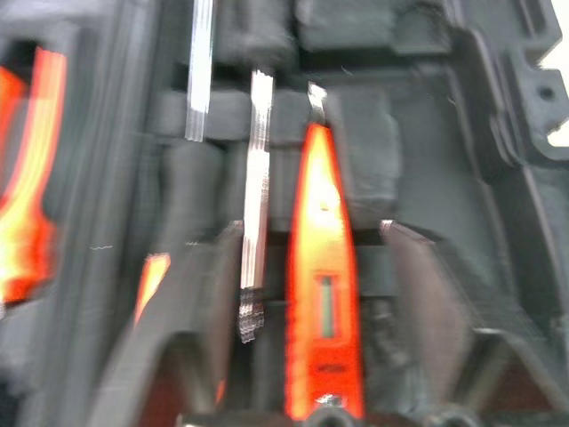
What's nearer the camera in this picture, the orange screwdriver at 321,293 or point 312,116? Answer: orange screwdriver at 321,293
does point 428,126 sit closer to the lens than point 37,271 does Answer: no
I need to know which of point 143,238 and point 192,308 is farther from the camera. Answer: point 143,238
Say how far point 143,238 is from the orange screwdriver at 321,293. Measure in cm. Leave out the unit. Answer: 6
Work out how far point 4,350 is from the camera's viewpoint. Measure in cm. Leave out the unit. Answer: 10
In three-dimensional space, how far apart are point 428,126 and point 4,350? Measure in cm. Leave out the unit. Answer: 16
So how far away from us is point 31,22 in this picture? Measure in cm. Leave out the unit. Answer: 14
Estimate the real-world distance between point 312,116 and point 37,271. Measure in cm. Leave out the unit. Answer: 10
